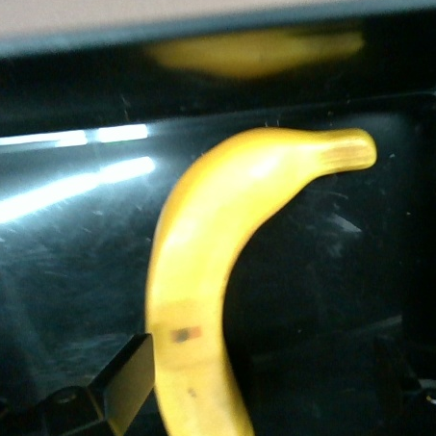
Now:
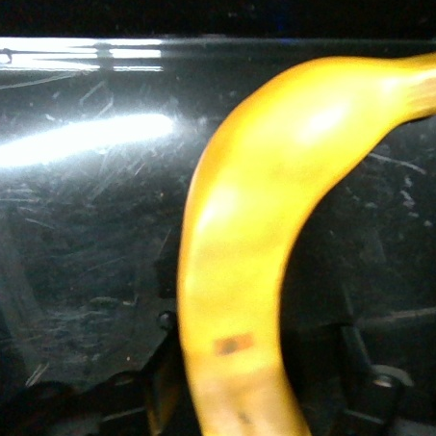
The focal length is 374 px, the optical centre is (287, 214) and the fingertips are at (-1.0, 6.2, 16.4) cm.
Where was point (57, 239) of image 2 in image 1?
[70, 284]
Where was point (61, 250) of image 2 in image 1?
[74, 293]
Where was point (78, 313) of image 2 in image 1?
[93, 341]
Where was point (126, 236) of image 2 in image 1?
[125, 275]
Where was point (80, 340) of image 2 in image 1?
[96, 363]
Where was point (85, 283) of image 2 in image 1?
[96, 317]
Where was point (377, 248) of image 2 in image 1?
[321, 260]
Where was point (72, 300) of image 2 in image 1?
[87, 332]
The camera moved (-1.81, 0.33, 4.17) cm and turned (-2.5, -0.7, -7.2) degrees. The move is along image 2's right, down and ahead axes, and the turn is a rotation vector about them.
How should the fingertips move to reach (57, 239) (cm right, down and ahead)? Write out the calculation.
In image 1: (70, 284)
Lens distortion: small, but the point shifts too little to triangulate reliably
Depth ≈ 14.7 cm
Right of the camera = (x - centre x) × depth / focal length = (57 - 287) × 14.7 / 374 = -9.0 cm
Down from the camera = (y - centre y) × depth / focal length = (239 - 214) × 14.7 / 374 = 1.0 cm
Offset = (right, down, depth) - fingertips = (-9.0, 1.0, 14.7) - (-1.0, 6.2, 16.4) = (-8.0, -5.2, -1.7) cm
Would closing now pinch that exact spot? no
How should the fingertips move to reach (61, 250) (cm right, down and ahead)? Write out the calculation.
In image 1: (74, 293)
Lens distortion: small, but the point shifts too little to triangulate reliably
Depth ≈ 14.8 cm
Right of the camera = (x - centre x) × depth / focal length = (61 - 287) × 14.8 / 374 = -8.9 cm
Down from the camera = (y - centre y) × depth / focal length = (250 - 214) × 14.8 / 374 = 1.4 cm
Offset = (right, down, depth) - fingertips = (-8.9, 1.4, 14.8) - (-1.0, 6.2, 16.4) = (-7.9, -4.8, -1.6) cm
Would closing now pinch that exact spot? no
